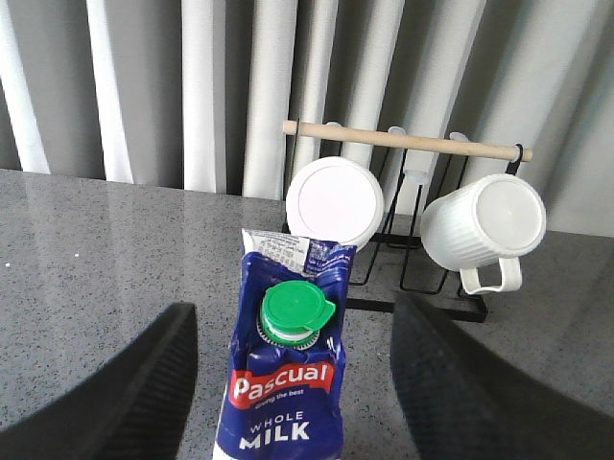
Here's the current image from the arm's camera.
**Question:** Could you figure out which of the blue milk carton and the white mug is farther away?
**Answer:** Farther: the white mug

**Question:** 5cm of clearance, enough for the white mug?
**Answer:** nope

